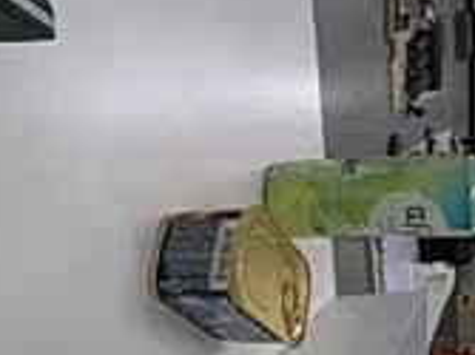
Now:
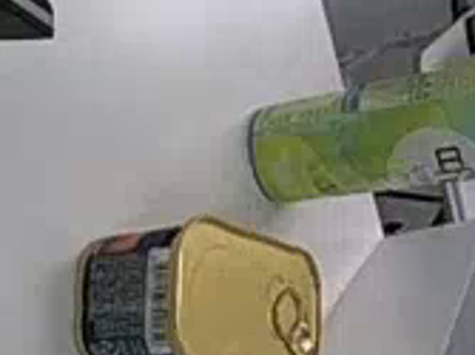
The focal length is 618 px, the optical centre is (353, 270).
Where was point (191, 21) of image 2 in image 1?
[245, 88]
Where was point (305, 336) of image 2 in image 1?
[298, 321]
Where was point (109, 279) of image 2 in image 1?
[186, 236]
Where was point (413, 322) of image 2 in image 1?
[365, 348]
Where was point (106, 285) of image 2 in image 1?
[183, 240]
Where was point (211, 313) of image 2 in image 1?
[252, 274]
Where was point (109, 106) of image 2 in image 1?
[193, 127]
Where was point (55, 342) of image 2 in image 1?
[138, 273]
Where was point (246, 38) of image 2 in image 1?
[273, 111]
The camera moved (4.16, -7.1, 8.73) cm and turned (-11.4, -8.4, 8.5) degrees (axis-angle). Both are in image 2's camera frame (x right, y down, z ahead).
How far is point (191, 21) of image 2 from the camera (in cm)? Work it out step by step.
Same point in image 1: (245, 88)
Lens distortion: small
Without the rotation = (245, 88) rotated by (11.4, 8.4, -8.5) degrees = (295, -38)
Parallax in x = 295 - 191 = 104 px
Pixels from centre = 295 - 353 = -58 px
Depth = (focal length · move right - pixels from centre · move ahead) / parallax = (618 · 4.16 - (-58) · 8.73) / 104 = (2570.88 - (-506.34)) / 104 = 3077.22 / 104 = 29.6 cm
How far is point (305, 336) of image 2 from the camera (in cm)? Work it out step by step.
Same point in image 1: (298, 321)
Lens distortion: small
Without the rotation = (298, 321) rotated by (11.4, 8.4, -8.5) degrees = (388, 199)
Parallax in y = 199 - 336 = -137 px
Pixels from centre = 199 - 270 = -71 px
Depth = (focal length · move down - pixels from centre · move ahead) / parallax = (618 · (-7.1) - (-71) · 8.73) / (-137) = (-4387.8 - (-619.83)) / (-137) = -3767.97 / (-137) = 27.5 cm
